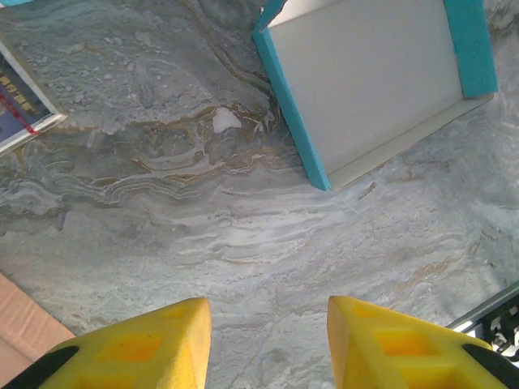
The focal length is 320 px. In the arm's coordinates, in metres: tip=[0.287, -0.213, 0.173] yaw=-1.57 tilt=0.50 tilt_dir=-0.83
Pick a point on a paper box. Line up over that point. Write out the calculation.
Paper box: at (370, 74)
Where the gripper would land: (188, 218)
Offset right in the image ≈ 0.160 m
Offset up in the image ≈ 0.118 m
Image right, in the arm's axes = (cos(yaw), sin(yaw)) = (cos(-1.57), sin(-1.57)) = (0.001, -1.000)
Image up, in the arm's axes = (-sin(yaw), cos(yaw)) = (1.000, 0.001)
Move = offset right * image right + offset up * image up = 0.160 * (0.001, -1.000) + 0.118 * (1.000, 0.001) = (0.118, -0.160) m
Goal = tip + move = (0.287, -0.213) + (0.118, -0.160) = (0.405, -0.373) m
Distance to move = sqrt(0.118^2 + (-0.160)^2) = 0.199 m
Lined up already (within 0.02 m)? 0.199 >= 0.02, so no
